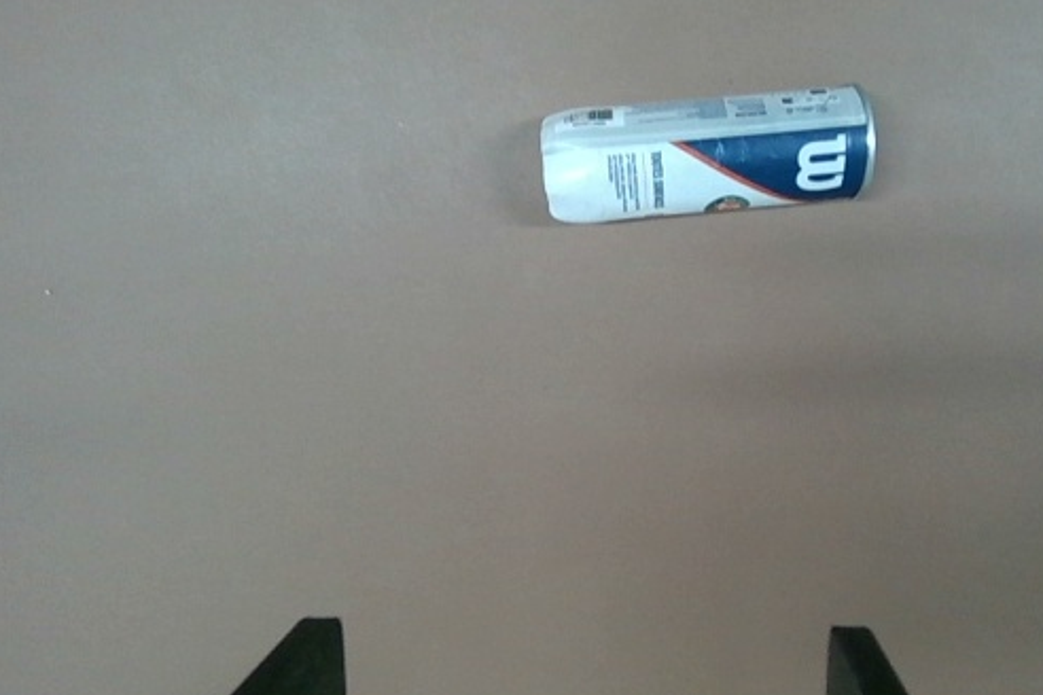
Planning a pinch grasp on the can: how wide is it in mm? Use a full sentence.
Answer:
The width of the can is 71 millimeters.
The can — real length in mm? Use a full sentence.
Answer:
The length of the can is about 211 millimeters.
